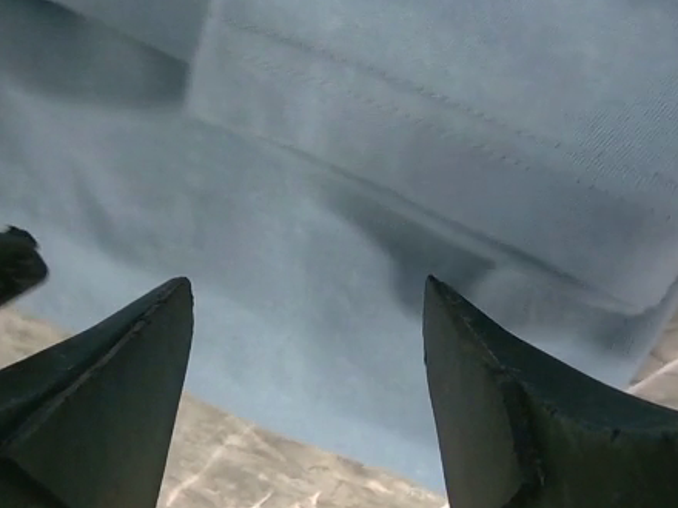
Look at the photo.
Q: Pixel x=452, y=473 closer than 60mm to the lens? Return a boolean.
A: False
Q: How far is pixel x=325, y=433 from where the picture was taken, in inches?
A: 8.3in
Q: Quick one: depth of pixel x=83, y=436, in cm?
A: 8.5cm
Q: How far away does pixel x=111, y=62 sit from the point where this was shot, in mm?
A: 175mm
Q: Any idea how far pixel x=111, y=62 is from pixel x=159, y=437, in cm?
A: 11.2cm
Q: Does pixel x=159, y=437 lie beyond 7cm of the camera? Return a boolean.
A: True
